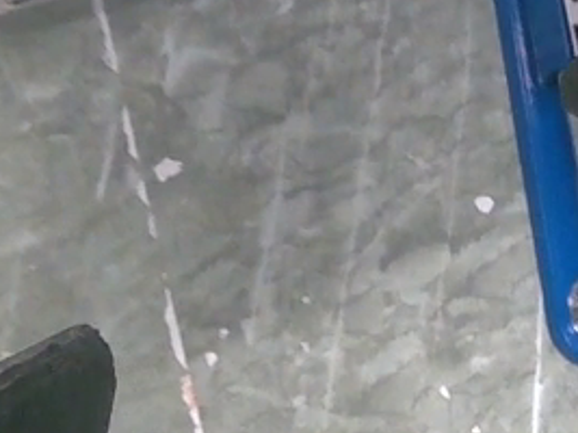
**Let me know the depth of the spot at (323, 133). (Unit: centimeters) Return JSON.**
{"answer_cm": 31.8}

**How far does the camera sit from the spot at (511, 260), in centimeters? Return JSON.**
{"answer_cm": 33.3}

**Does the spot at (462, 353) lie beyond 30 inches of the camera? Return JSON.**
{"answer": false}

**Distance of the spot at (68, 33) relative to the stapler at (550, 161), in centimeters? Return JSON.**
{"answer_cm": 16.9}

